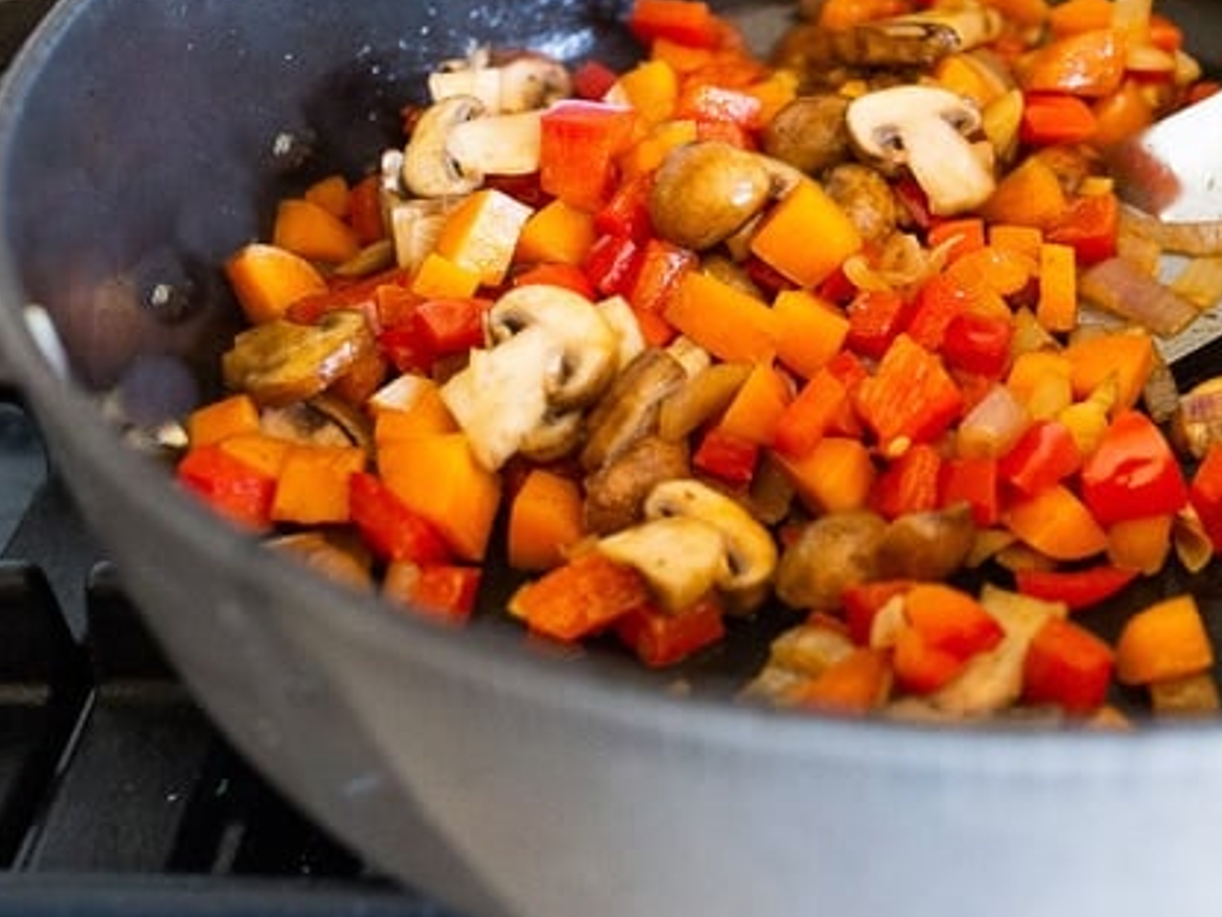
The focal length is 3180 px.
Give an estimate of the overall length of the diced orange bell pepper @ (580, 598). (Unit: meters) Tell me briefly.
Somewhere around 0.019 metres.
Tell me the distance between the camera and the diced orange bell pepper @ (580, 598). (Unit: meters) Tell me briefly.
Close to 0.433 metres.
